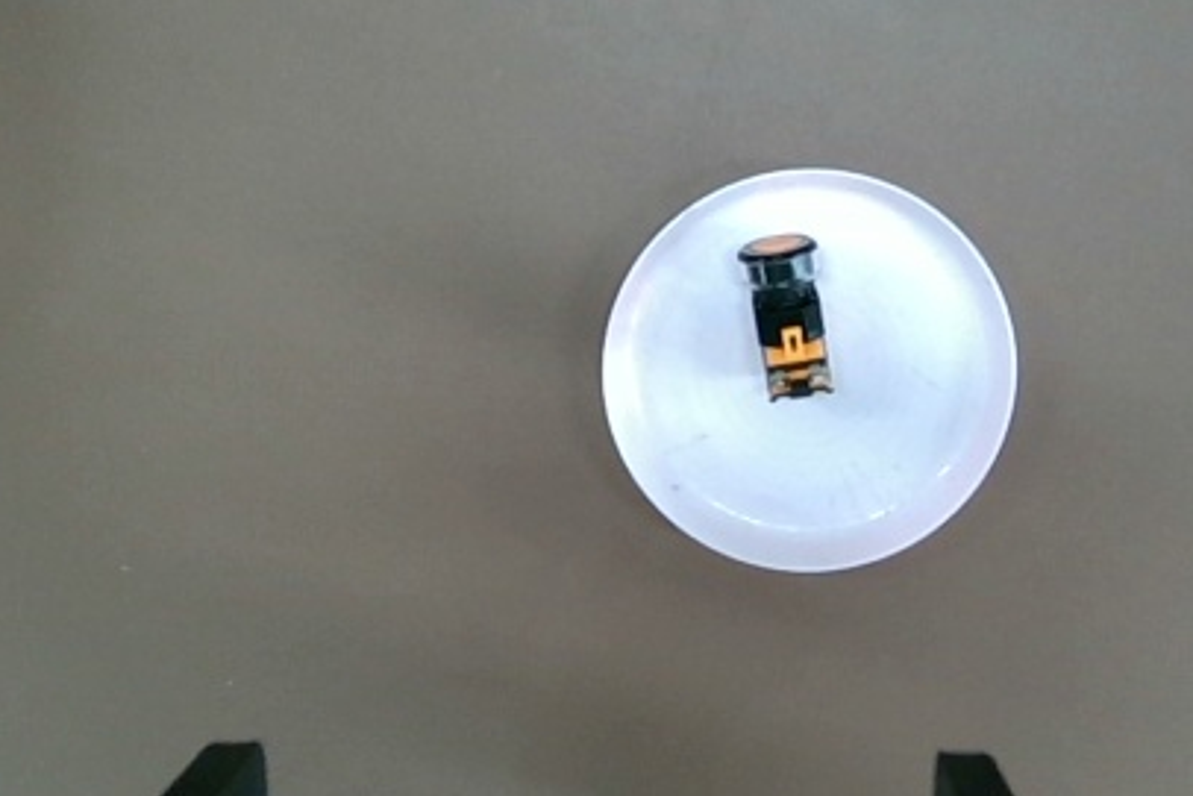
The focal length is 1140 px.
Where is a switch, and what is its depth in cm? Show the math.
Pixel: (788, 318)
Opposite edges: (775, 235), (793, 396)
Apparent size = √((793 − 775)² + (396 − 235)²) = 162 px
Actual size ≈ 7.0 cm
Depth = focal length × actual size ÷ apparent size = 1140 × 7.0 ÷ 162 = 49.3 cm
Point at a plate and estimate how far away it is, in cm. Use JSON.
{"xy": [885, 465], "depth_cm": 53.2}
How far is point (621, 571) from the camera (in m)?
0.556
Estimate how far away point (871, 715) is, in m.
0.563
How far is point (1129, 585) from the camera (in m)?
0.540
